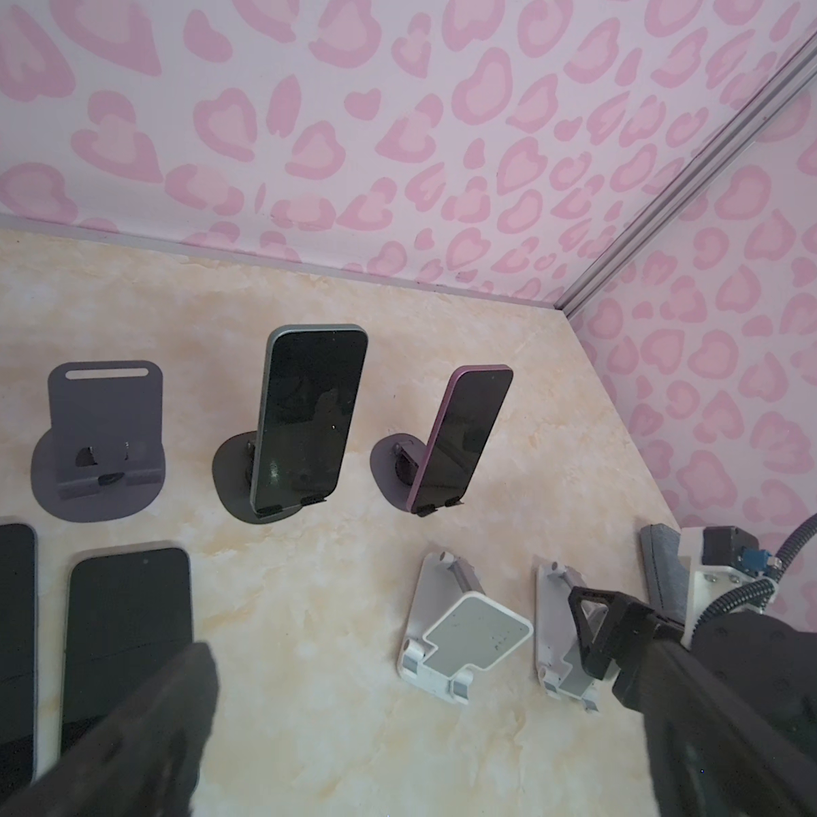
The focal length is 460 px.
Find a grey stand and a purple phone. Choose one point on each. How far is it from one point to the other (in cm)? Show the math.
Grey stand: at (98, 457), depth ~ 29.8 cm
Purple phone: at (478, 384), depth ~ 38.1 cm
Gap across the image ~ 26.2 cm
Depth gap = 38.1 - 29.8 = 8.3 cm
Straight-line distance = sqrt(gap across the image**2 + depth gap**2) = sqrt(26.2**2 + 8.3**2) = 27.5 cm
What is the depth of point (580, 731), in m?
0.442
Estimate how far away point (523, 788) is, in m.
0.387
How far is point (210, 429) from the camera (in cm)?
40.3
